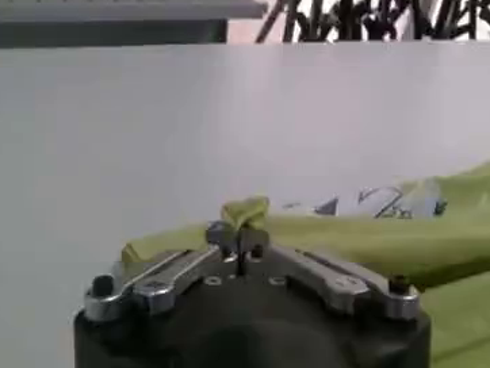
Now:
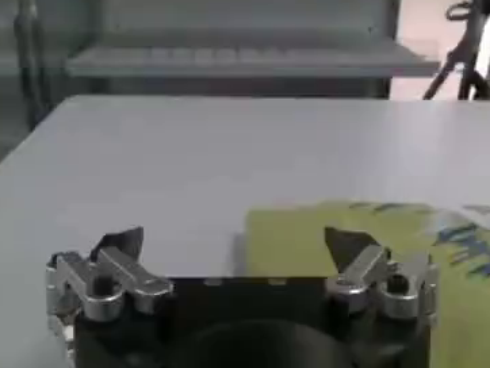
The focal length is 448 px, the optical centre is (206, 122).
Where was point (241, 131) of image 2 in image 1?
[46, 88]
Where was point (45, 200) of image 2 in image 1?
out of view
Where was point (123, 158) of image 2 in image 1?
out of view
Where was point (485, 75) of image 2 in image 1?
[308, 16]
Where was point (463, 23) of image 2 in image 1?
out of view
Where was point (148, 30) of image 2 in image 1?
out of view
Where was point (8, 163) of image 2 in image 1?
out of view
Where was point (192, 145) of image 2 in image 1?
out of view
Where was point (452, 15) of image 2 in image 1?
out of view
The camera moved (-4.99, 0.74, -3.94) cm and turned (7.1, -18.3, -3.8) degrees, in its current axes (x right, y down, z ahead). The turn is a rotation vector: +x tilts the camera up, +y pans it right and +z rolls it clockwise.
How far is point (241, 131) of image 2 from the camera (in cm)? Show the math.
Same point in image 1: (46, 88)
Lens distortion: small
Corrected for the turn = (46, 88) rotated by (-7.1, 18.3, 3.8) degrees = (196, 139)
Disparity in x = 196 − 241 = -45 px
Pixels from centre = 196 − 206 = -10 px
Depth = (focal length × move right − pixels from centre × move ahead) / disparity = (448 × (-4.99) − (-10) × (-3.94)) / (-45) = (-2235.52 − 39.4) / (-45) = -2274.92 / (-45) = 50.6 cm
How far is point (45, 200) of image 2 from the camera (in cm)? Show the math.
Same point in image 1: out of view, so can't triangulate
Depth by eye ≈ 36.5 cm
